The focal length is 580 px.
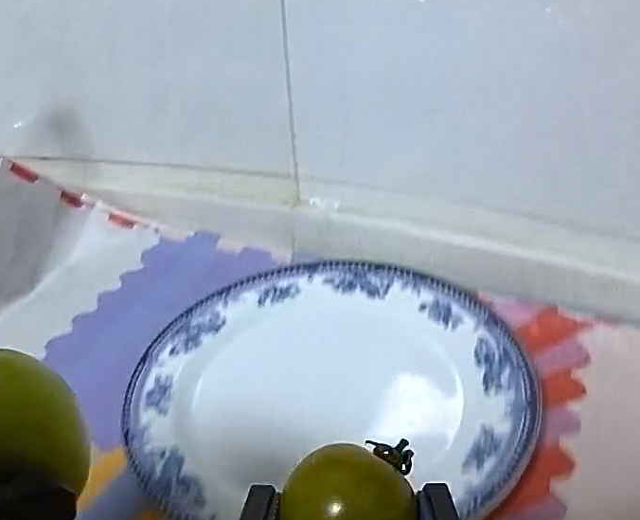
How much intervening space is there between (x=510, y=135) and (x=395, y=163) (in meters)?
0.08

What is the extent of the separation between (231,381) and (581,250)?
0.22 metres

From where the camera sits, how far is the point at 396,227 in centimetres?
37.6

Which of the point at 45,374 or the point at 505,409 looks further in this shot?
the point at 505,409

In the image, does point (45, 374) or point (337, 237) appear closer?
point (45, 374)

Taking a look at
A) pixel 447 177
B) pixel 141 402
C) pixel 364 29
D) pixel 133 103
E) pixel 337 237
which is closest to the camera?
pixel 141 402

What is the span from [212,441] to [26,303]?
0.23 meters

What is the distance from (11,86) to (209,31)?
0.25m

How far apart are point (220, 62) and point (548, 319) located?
0.27m

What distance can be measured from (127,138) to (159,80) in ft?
0.22

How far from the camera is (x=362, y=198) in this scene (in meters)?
0.39

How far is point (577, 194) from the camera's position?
320mm

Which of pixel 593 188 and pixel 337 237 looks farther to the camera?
pixel 337 237

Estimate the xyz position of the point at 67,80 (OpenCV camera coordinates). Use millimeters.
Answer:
(-214, -159, 451)

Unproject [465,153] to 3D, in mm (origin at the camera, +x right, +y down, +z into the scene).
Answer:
(87, -65, 342)

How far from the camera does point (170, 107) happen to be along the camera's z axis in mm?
421

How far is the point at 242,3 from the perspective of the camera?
350 millimetres

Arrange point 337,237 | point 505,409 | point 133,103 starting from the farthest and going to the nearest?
point 133,103, point 337,237, point 505,409

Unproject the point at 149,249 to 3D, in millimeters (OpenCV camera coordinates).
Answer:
(-136, -10, 451)

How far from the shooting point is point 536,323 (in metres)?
0.34

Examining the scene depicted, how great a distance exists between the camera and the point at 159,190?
1.493ft

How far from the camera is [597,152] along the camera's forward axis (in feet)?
0.99

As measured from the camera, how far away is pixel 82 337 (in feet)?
1.21
